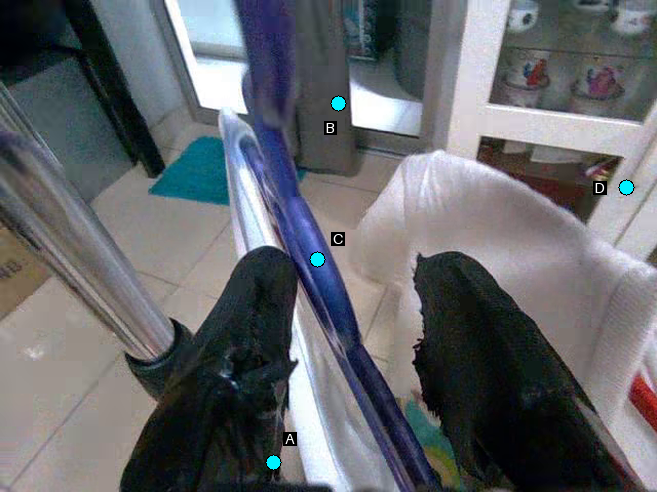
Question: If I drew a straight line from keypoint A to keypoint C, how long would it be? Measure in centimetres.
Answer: 4.6

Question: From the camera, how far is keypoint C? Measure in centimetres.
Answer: 9.9

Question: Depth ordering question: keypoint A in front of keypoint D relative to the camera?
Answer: Yes

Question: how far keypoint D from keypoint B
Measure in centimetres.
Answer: 66.7

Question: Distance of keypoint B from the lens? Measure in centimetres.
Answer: 107.8

